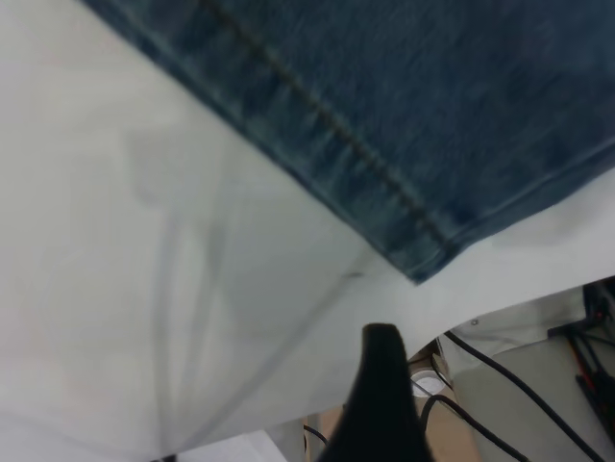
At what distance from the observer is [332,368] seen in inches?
8.57

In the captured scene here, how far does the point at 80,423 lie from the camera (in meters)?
0.233

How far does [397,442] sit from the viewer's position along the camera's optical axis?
8.3 cm

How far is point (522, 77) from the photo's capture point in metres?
0.150

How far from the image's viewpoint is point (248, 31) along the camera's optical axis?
145mm

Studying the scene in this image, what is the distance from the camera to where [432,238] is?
0.581 ft

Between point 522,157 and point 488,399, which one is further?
point 488,399

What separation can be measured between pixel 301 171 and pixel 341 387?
0.096m

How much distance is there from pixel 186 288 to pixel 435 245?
8.1 centimetres

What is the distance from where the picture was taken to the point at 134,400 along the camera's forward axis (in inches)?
8.89

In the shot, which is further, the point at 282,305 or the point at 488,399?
the point at 488,399

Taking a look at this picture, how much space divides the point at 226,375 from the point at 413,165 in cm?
10.7

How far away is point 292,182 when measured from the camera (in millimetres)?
173

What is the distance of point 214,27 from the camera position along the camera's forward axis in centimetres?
14.4

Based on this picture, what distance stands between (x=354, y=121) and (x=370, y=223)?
0.105 ft

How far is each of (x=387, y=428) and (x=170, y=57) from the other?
10.6cm

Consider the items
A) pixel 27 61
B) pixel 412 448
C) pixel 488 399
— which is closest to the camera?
pixel 412 448

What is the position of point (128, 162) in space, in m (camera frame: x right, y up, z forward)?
(-0.052, 0.021, 0.165)

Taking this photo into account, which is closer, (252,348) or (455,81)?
(455,81)

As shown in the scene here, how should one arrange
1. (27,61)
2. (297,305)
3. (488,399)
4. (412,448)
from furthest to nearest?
(488,399) > (297,305) > (27,61) > (412,448)

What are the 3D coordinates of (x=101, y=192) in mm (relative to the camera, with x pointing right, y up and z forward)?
(-61, 13, 171)

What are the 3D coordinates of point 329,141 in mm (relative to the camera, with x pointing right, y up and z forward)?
(4, 27, 162)

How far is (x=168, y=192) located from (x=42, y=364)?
0.287ft
